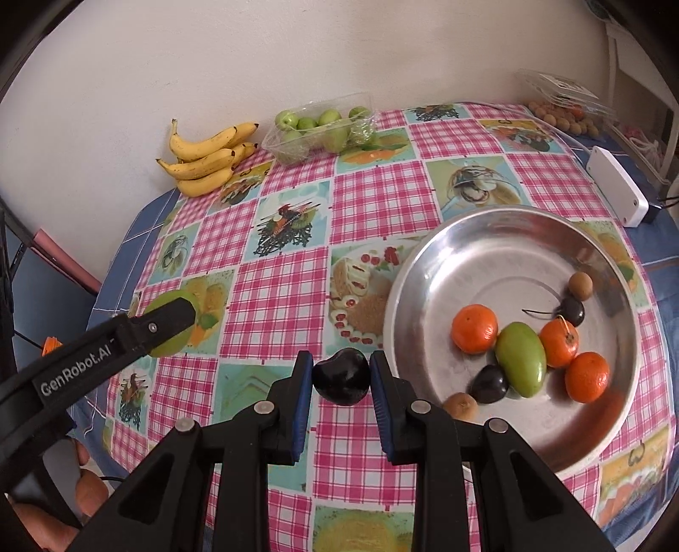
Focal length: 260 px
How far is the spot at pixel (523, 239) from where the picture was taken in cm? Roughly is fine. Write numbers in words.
twenty centimetres

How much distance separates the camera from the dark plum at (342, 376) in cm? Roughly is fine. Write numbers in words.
eleven centimetres

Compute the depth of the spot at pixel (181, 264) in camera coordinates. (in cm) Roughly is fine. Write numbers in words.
thirty-seven centimetres

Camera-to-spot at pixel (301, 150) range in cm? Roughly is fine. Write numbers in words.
thirty-five centimetres

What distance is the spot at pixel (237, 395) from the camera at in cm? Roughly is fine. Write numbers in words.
twenty-three centimetres

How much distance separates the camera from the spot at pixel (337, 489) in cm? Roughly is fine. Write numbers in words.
sixteen centimetres

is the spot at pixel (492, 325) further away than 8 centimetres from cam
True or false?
true

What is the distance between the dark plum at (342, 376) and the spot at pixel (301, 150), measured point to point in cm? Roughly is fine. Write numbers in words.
thirty-five centimetres

